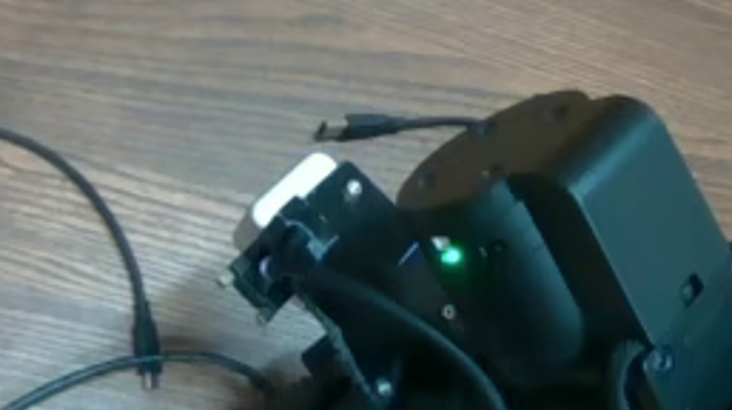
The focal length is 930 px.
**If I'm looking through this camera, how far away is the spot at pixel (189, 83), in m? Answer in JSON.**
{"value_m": 0.478}

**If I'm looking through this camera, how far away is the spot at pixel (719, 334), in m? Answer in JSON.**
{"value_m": 0.225}

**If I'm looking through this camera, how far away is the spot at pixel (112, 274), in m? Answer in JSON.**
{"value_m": 0.427}

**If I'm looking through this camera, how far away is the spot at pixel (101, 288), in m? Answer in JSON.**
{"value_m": 0.423}

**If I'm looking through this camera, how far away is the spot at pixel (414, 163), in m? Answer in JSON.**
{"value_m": 0.506}

